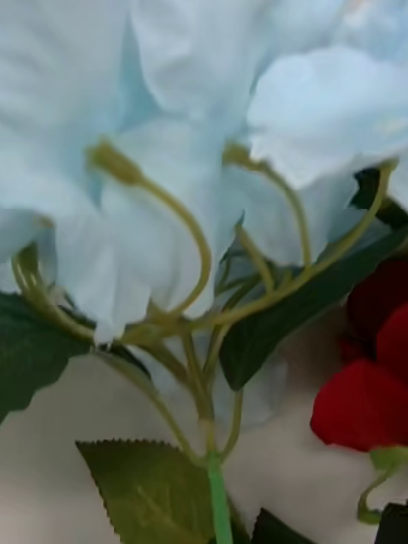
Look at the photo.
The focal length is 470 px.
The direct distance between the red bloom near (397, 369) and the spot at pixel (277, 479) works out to 7.1 centimeters.
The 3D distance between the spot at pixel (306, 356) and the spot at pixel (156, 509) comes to 8.2 centimeters.
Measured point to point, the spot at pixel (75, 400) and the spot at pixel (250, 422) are 6.7 centimeters apart.
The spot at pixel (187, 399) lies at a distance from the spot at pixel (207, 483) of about 3.0 centimeters.
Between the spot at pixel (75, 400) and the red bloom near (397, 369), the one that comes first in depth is the red bloom near (397, 369).
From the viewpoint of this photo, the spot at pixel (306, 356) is 19.1 centimeters away.
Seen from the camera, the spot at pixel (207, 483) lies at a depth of 16.7 centimeters.
